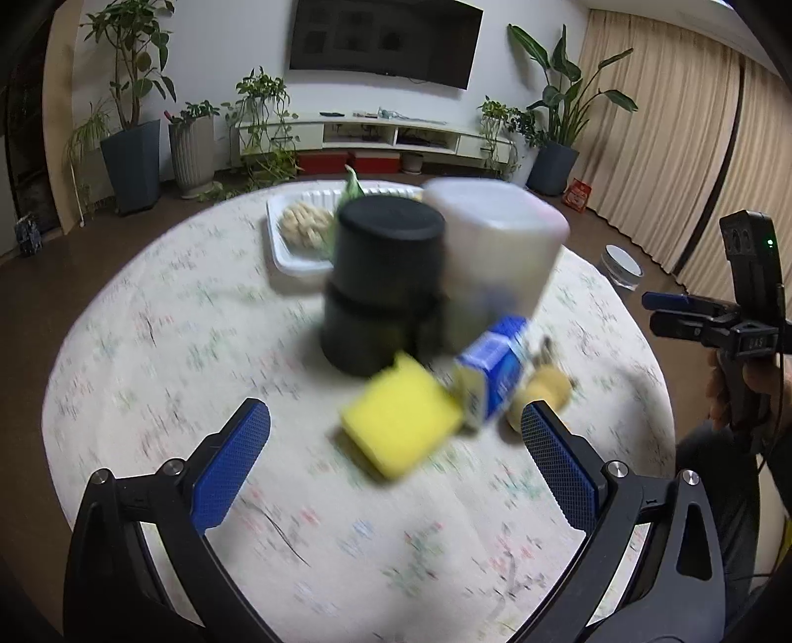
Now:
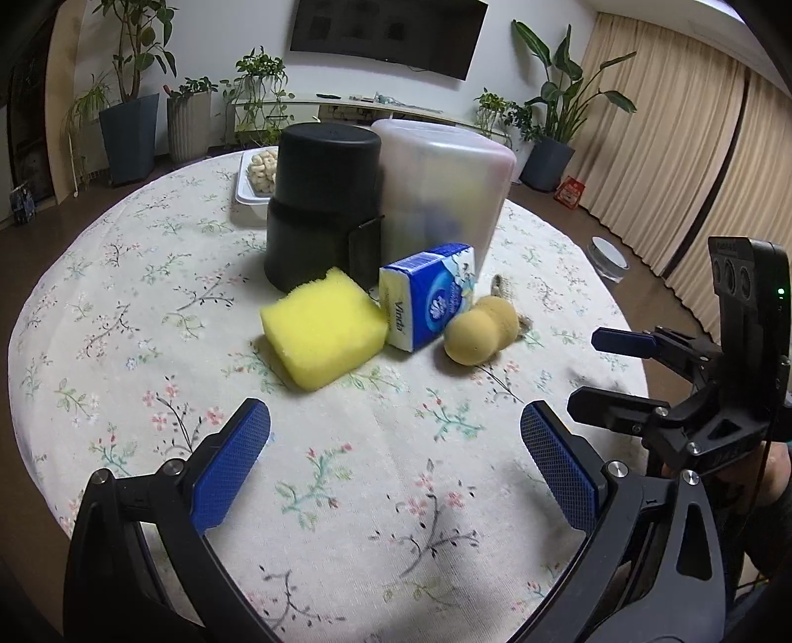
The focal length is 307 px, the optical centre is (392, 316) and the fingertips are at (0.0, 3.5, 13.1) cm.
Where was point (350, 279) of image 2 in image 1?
[418, 363]
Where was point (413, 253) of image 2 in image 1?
[478, 335]
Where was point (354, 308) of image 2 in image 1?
[429, 399]
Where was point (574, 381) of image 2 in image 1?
[614, 427]
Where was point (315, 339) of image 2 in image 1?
[400, 437]
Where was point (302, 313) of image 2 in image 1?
[381, 411]
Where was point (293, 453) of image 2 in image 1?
[392, 540]
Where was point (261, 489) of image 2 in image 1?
[368, 574]
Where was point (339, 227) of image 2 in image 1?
[405, 314]
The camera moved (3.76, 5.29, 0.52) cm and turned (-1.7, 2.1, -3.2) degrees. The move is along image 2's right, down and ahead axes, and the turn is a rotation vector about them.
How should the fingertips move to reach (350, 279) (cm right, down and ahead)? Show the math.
Same point in image 1: (418, 363)
Lens distortion: small
Without the rotation = (418, 363) rotated by (1.7, -2.1, 3.2) degrees = (404, 355)
Shift in y = 355 - 279 = 76 px
Pixels from centre = 355 - 316 = 39 px
Depth = (focal length · move down - pixels from centre · move ahead) / shift = (307 · 5.29 - 39 · 0.52) / 76 = (1624.03 - 20.28) / 76 = 1603.75 / 76 = 21.1 cm
Right of the camera = (x - centre x) · depth / focal length = (350 - 392) · 21.1 / 307 = -2.9 cm
Down from the camera = (y - centre y) · depth / focal length = (279 - 316) · 21.1 / 307 = -2.5 cm
From the fingertips = (right, down, depth) - fingertips = (-2.9, -2.5, 21.1) - (0.0, 3.5, 13.1) = (-2.9, -6.0, 8.0) cm
Between the fingers? no
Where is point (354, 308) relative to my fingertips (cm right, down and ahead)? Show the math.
Same point in image 1: (429, 399)
Lens distortion: small
Without the rotation = (429, 399) rotated by (1.7, -2.1, 3.2) degrees = (413, 391)
Shift in y = 391 - 308 = 83 px
Pixels from centre = 391 - 316 = 75 px
Depth = (focal length · move down - pixels from centre · move ahead) / shift = (307 · 5.29 - 75 · 0.52) / 83 = (1624.03 - 39) / 83 = 1585.03 / 83 = 19.1 cm
Right of the camera = (x - centre x) · depth / focal length = (354 - 392) · 19.1 / 307 = -2.4 cm
Down from the camera = (y - centre y) · depth / focal length = (308 - 316) · 19.1 / 307 = -0.5 cm
From the fingertips = (right, down, depth) - fingertips = (-2.4, -0.5, 19.1) - (0.0, 3.5, 13.1) = (-2.4, -4.0, 6.0) cm
Between the fingers? no
